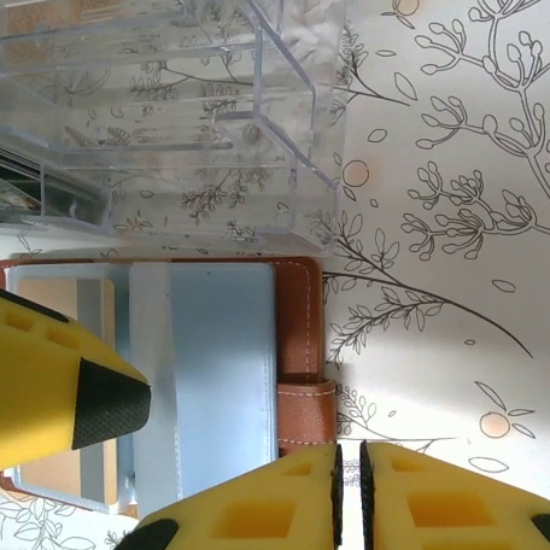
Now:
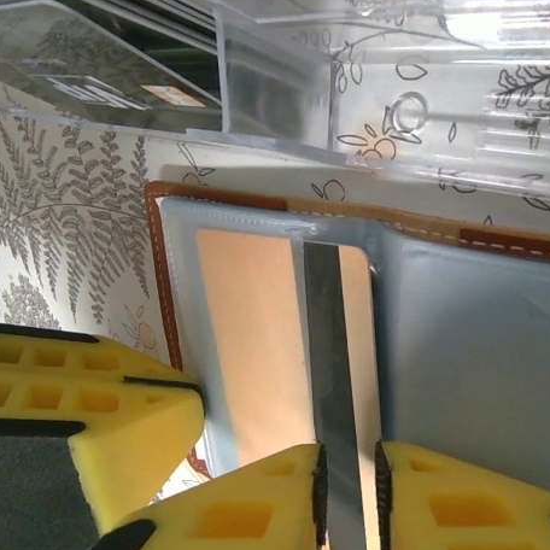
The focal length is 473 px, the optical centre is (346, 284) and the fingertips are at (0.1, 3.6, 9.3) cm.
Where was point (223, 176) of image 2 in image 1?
[48, 253]
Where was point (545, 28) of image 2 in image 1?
[197, 177]
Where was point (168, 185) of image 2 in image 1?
[12, 261]
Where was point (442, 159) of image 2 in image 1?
[161, 233]
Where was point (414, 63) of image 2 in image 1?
[148, 190]
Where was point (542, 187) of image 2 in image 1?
[201, 241]
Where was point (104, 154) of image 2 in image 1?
out of view
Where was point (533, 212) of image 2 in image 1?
[200, 254]
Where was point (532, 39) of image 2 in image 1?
[193, 181]
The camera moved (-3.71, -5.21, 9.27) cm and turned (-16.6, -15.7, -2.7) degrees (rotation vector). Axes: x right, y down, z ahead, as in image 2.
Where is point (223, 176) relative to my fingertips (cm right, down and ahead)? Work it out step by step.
Same point in image 1: (48, 253)
Lens distortion: small
Without the rotation = (48, 253) rotated by (16.6, 15.7, 2.7) degrees = (199, 110)
Disparity in y = 110 − 176 = -66 px
Pixels from centre = 110 − 284 = -174 px
Depth = (focal length × move down − pixels from centre × move ahead) ÷ disparity = (473 × (-5.21) − (-174) × 9.27) ÷ (-66) = (-2464.33 − (-1612.98)) ÷ (-66) = -851.35 ÷ (-66) = 12.9 cm
Right of the camera = (x − centre x) × depth ÷ focal length = (223 − 346) × 12.9 ÷ 473 = -3.4 cm
Down from the camera = (y − centre y) × depth ÷ focal length = (176 − 284) × 12.9 ÷ 473 = -2.9 cm
From the fingertips = (right, down, depth) − fingertips = (-3.4, -2.9, 12.9) − (0.1, 3.6, 9.3) = (-3.5, -6.5, 3.6) cm
Would the fingertips close on that exact spot? no
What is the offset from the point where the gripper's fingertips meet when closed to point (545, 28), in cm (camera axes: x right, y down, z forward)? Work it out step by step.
Same point in image 1: (197, 177)
Lens distortion: small
Without the rotation = (197, 177) rotated by (16.6, 15.7, 2.7) degrees = (332, 22)
Disparity in x = 332 − 545 = -213 px
Pixels from centre = 332 − 346 = -14 px
Depth = (focal length × move right − pixels from centre × move ahead) ÷ disparity = (473 × (-3.71) − (-14) × 9.27) ÷ (-213) = (-1754.83 − (-129.78)) ÷ (-213) = -1625.05 ÷ (-213) = 7.6 cm
Right of the camera = (x − centre x) × depth ÷ focal length = (545 − 346) × 7.6 ÷ 473 = 3.2 cm
Down from the camera = (y − centre y) × depth ÷ focal length = (28 − 284) × 7.6 ÷ 473 = -4.1 cm
From the fingertips = (right, down, depth) − fingertips = (3.2, -4.1, 7.6) − (0.1, 3.6, 9.3) = (3.1, -7.7, -1.7) cm
Would the fingertips close on that exact spot? no
